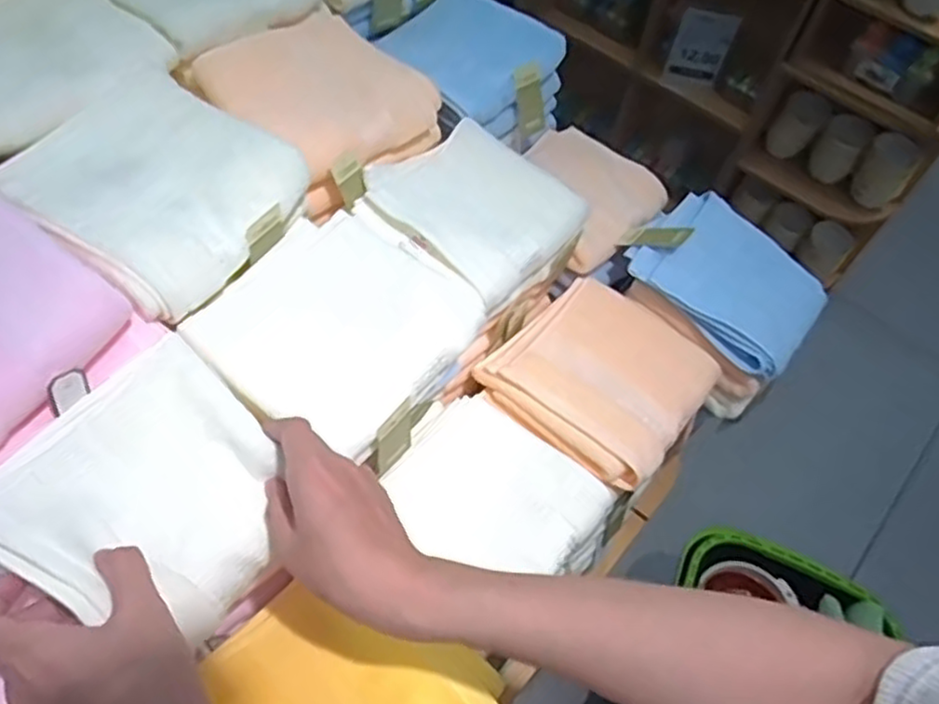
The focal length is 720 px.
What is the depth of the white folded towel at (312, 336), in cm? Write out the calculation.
Endpoints: (411, 243), (251, 411)
Actual span ≈ 19.9 cm
Span in pixels = sqrt((411 - 251)^2 + (411 - 243)^2) = 232 px
Depth = focal length * actual span / span in pixels = 720 * 19.9 / 232 = 61.8 cm
